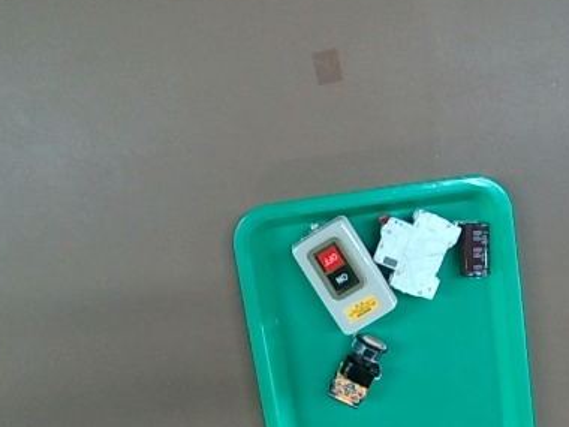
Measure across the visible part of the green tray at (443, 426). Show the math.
True span ≈ 26.8 cm
Opposite edges: (256, 370), (524, 334)
Apparent span = √((524 − 256)² + (370 − 334)²) = 270 px
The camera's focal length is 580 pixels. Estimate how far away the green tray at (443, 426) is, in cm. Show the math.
Distance = focal length × true span / apparent span = 580 × 26.8 / 270 = 57.6 cm
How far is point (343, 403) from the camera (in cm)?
59.6
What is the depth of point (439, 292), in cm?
58.1
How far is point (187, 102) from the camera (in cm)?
55.3
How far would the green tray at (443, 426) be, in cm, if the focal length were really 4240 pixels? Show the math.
Distance = focal length × true span / apparent span = 4240 × 26.8 / 270 = 420.9 cm
